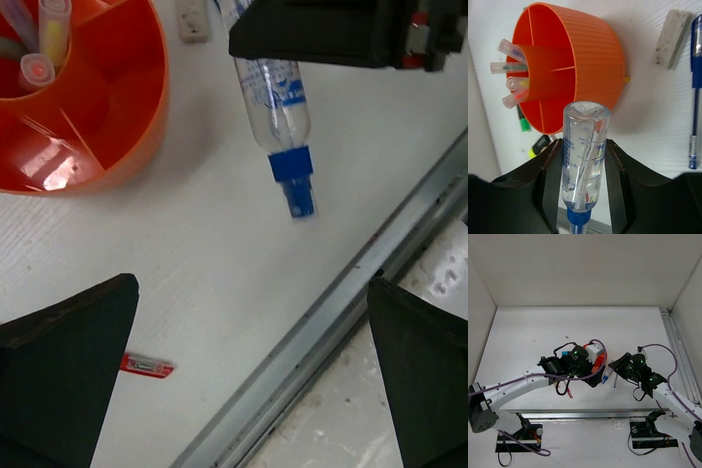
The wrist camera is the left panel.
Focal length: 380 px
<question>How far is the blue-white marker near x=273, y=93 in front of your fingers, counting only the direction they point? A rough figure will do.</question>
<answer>In the gripper's forward direction, the gap from the tips to the blue-white marker near x=273, y=93 measures 9cm.</answer>
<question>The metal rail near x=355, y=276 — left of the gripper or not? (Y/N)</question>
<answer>N.</answer>
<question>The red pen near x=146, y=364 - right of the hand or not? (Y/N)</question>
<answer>N.</answer>
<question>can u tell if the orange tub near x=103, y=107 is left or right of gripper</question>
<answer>Aligning the TCP with the orange tub near x=103, y=107 requires a shift to the left.</answer>
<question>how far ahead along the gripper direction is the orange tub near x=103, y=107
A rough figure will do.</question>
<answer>The remaining forward travel before the fingers are even with the orange tub near x=103, y=107 is 15cm.</answer>
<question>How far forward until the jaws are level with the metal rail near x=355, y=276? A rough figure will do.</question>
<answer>The metal rail near x=355, y=276 lies ahead of the gripper tips, along the gripper axis, by 11cm.</answer>
